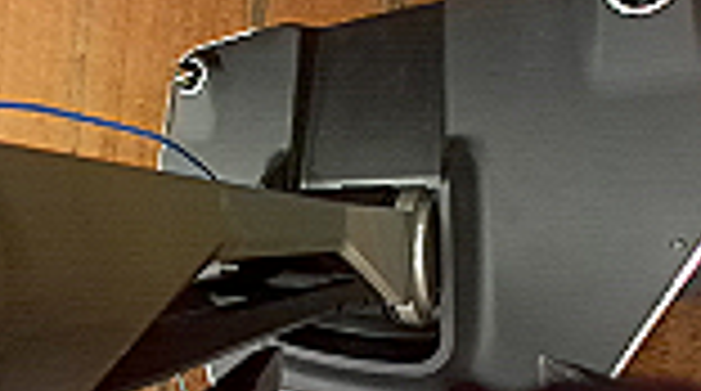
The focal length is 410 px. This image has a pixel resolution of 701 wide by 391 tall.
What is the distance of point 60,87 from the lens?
1.129 m

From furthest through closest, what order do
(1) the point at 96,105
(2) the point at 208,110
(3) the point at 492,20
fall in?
(1) the point at 96,105 → (2) the point at 208,110 → (3) the point at 492,20

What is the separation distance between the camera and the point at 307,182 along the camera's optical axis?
50.5cm

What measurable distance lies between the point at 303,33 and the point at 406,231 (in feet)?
1.096

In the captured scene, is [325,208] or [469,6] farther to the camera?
[469,6]

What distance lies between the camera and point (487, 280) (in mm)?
371

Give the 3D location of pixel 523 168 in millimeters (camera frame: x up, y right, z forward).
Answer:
(25, 162, 380)

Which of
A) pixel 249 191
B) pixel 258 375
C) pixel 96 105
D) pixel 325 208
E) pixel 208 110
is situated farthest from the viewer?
pixel 96 105

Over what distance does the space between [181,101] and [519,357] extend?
52.9 centimetres

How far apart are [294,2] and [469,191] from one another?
65.6 cm

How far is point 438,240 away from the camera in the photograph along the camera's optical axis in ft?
1.205

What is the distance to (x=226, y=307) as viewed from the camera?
0.646ft

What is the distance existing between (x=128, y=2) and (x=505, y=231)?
1.140 metres

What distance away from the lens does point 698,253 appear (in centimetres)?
31.8

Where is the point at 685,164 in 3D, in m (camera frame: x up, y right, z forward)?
(0.026, 0.275, 0.333)

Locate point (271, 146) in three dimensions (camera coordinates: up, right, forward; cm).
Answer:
(6.2, -9.8, 50.5)

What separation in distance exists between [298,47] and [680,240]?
0.446 m

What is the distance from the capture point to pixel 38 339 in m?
0.101

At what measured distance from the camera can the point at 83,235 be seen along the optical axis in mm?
109

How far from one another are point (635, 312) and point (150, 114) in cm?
107.9

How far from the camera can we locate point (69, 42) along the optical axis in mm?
1111

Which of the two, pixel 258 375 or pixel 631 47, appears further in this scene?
pixel 631 47

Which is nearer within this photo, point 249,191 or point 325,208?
point 249,191
